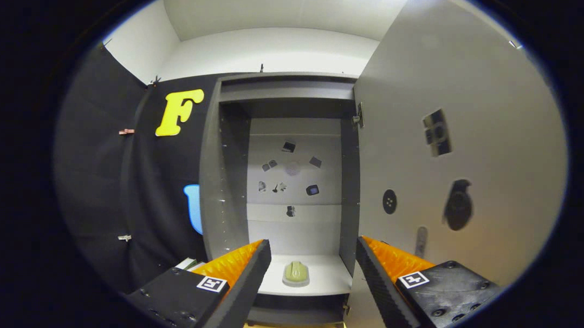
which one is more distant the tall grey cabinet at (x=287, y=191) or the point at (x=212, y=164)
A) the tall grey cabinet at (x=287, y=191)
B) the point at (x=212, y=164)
A
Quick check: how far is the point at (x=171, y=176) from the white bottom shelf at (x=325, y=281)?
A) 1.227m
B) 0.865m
B
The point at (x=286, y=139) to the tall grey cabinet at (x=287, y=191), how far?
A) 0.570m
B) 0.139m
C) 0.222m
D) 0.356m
C
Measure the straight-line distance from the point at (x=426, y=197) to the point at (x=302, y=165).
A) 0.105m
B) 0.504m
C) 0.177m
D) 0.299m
B
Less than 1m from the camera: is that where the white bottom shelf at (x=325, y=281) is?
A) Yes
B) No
A
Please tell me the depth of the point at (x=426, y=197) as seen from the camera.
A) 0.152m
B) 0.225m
A
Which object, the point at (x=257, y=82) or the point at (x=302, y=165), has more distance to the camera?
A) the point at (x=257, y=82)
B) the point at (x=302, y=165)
B
